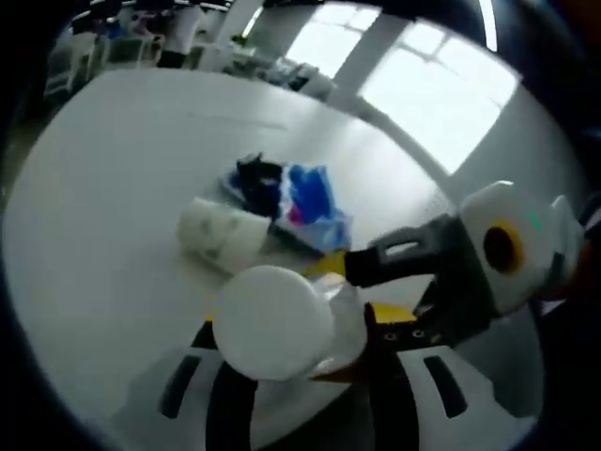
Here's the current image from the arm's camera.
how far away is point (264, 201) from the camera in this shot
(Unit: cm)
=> 27.4 centimeters from the camera.
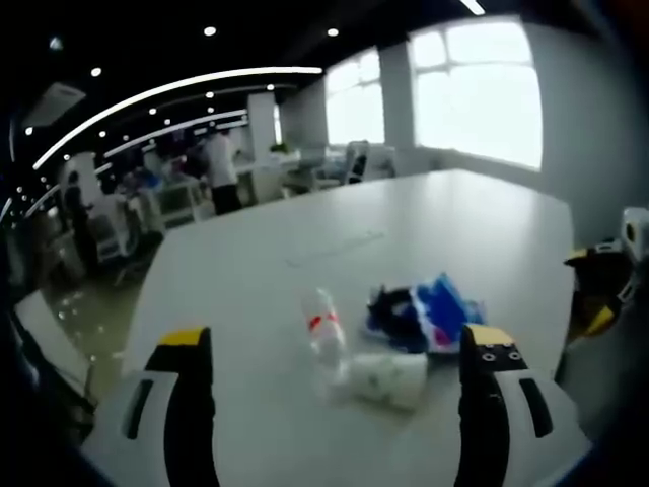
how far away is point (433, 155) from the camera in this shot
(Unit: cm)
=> 242.5 centimeters from the camera.
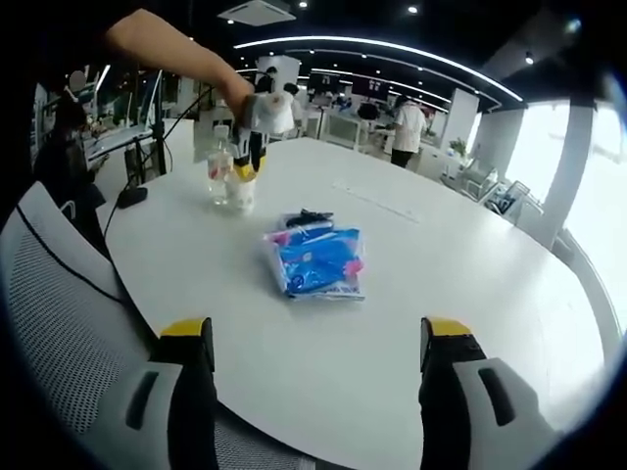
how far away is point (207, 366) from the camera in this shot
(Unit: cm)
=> 6.9 centimeters from the camera.
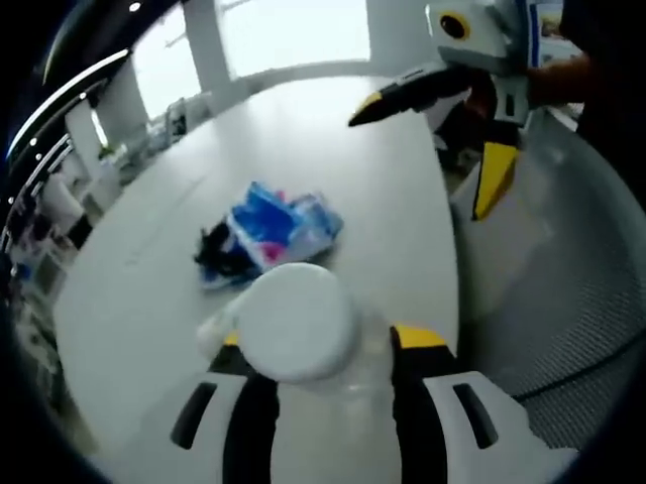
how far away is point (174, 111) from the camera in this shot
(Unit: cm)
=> 168.3 centimeters from the camera.
